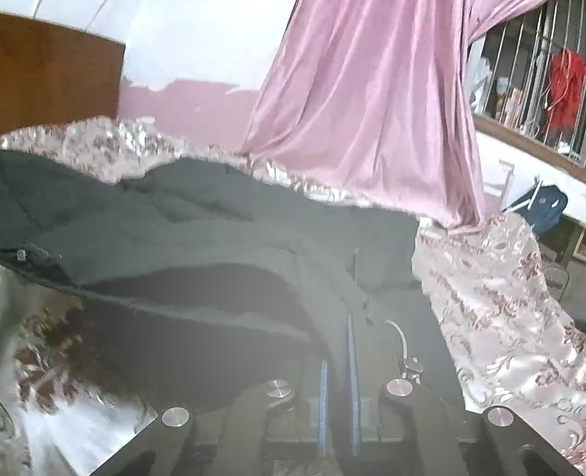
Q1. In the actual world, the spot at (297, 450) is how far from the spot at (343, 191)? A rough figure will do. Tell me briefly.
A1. ~44 in

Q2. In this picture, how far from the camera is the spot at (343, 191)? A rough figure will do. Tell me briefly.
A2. Roughly 45 in from the viewpoint.

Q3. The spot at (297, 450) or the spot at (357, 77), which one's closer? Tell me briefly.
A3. The spot at (297, 450).

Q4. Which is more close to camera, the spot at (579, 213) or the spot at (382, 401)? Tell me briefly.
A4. The spot at (382, 401) is closer to the camera.

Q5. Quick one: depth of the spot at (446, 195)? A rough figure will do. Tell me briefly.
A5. About 47 in.

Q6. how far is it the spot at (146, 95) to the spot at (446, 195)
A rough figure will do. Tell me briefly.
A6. Around 55 in, point to point.

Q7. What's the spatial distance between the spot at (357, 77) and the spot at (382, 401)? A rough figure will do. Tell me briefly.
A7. About 51 in apart.

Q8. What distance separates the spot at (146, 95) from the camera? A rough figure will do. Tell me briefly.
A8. The spot at (146, 95) sits about 53 in away.

